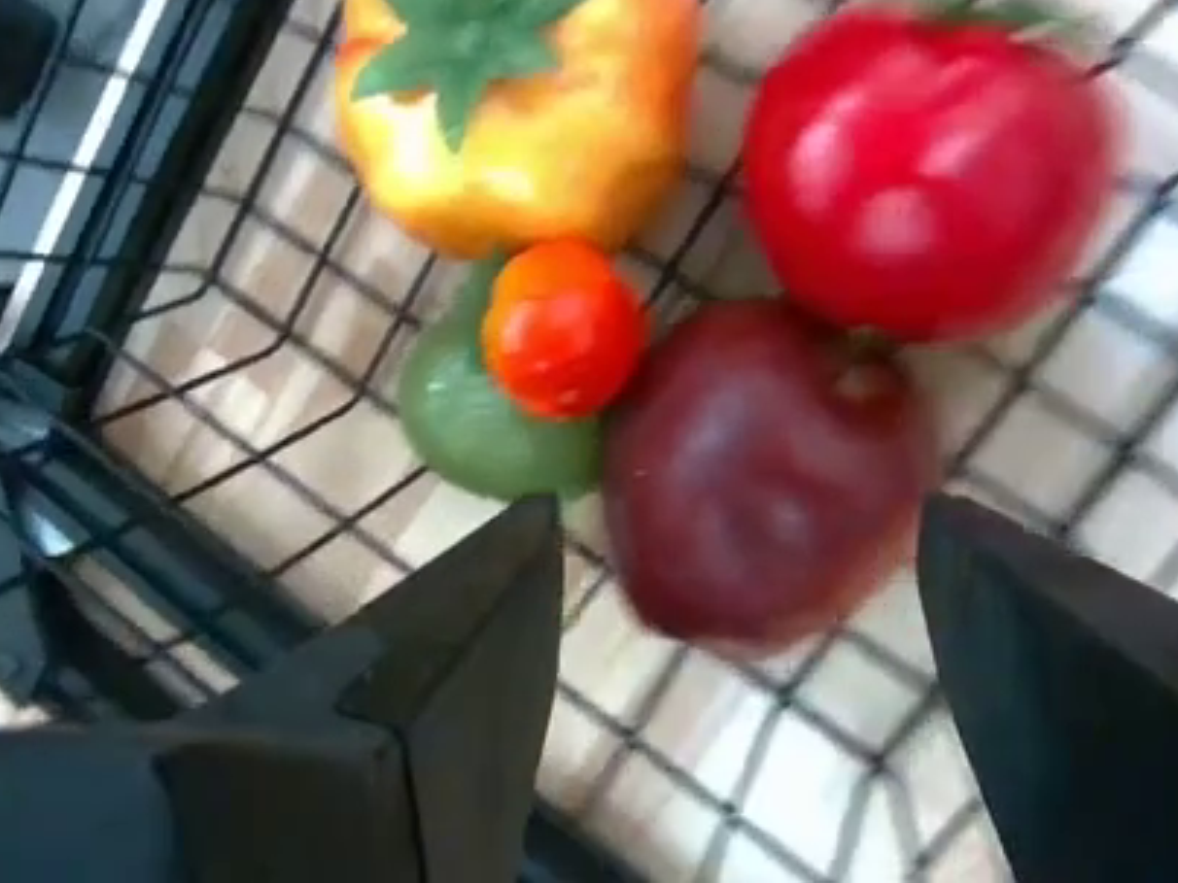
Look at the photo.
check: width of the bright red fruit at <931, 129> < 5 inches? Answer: Yes
